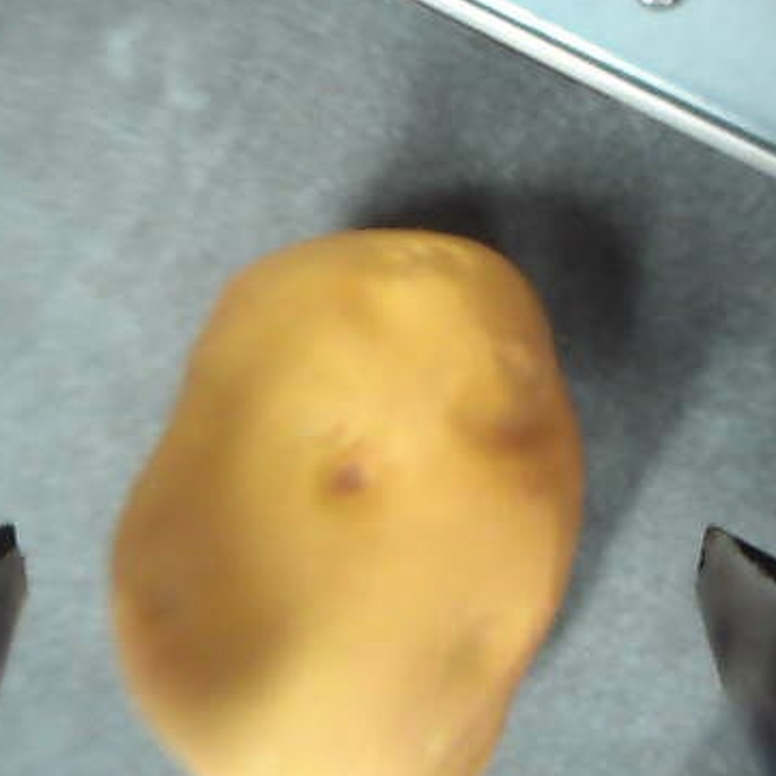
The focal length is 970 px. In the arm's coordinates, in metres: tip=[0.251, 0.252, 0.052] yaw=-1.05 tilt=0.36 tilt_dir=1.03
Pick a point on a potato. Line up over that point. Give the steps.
Potato: at (345, 544)
Where the gripper would land: (364, 551)
Gap right in the image ≈ 0.001 m
Gap up in the image ≈ 0.005 m
Image right, in the arm's axes = (cos(yaw), sin(yaw)) = (cos(-1.05), sin(-1.05)) = (0.498, -0.867)
Image up, in the arm's axes = (-sin(yaw), cos(yaw)) = (0.867, 0.498)
Move = gap right × image right + gap up × image up = 0.001 × (0.498, -0.867) + 0.005 × (0.867, 0.498) = (0.005, 0.002) m
Target = tip + move = (0.251, 0.252) + (0.005, 0.002) = (0.256, 0.254) m
Distance to move = √(0.005² + 0.002²) = 0.005 m
Lined up to begin with (within 0.02 m)? 0.005 < 0.02, so yes
